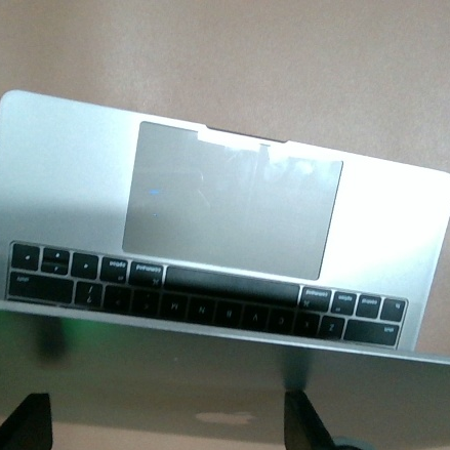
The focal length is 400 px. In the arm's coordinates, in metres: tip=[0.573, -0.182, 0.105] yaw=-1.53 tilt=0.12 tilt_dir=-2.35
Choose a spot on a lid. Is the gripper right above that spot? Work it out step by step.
Lid: at (171, 380)
Where the gripper would land: (169, 393)
Error right in the image ~ 0.001 m
Error up in the image ~ 0.015 m
Image right, in the arm's axes = (cos(yaw), sin(yaw)) = (cos(-1.53), sin(-1.53)) = (0.041, -0.999)
Image up, in the arm's axes = (-sin(yaw), cos(yaw)) = (0.999, 0.041)
Move = error right * image right + error up * image up = 0.001 * (0.041, -0.999) + 0.015 * (0.999, 0.041) = (0.015, 0.000) m
New position = tip + move = (0.573, -0.182) + (0.015, 0.000) = (0.588, -0.182) m
Length of the move = sqrt(0.015**2 + 0.000**2) = 0.015 m
Lined up (within 0.02 m)? 0.015 < 0.02, so yes
